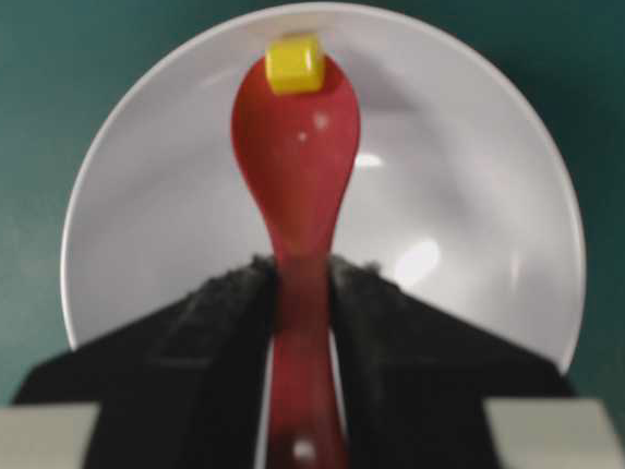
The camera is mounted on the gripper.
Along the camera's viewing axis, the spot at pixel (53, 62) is 32.3 centimetres out.
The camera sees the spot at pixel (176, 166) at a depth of 25.9 centimetres.
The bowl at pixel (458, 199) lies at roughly 25.6 centimetres from the camera.
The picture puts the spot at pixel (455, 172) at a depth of 25.5 centimetres.
